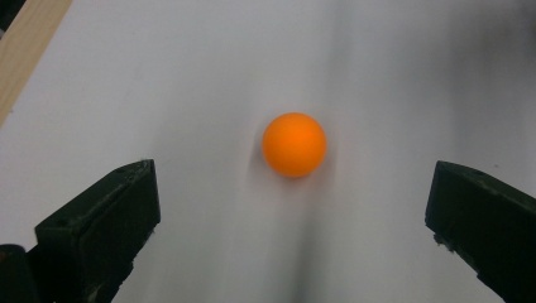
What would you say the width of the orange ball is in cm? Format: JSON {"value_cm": 3.8}
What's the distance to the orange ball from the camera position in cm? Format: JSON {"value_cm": 15.5}
